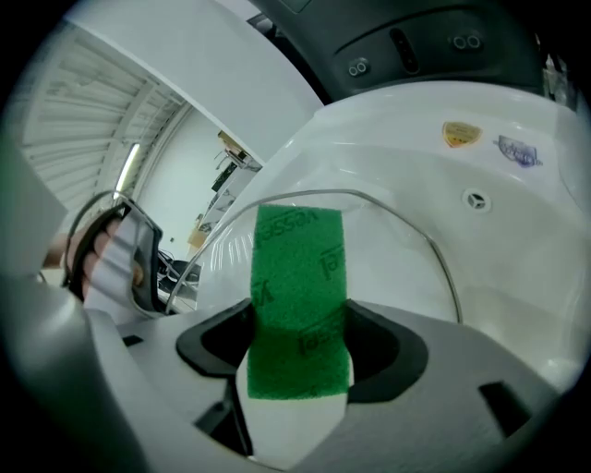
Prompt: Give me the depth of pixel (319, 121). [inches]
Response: 10.7

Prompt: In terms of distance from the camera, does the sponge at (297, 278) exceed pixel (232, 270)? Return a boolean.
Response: False

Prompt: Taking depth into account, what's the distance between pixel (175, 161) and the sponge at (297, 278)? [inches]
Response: 166.3

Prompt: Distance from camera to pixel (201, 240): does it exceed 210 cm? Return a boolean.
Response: True

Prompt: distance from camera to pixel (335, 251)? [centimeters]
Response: 10.1

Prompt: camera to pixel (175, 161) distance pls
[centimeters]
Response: 254.9

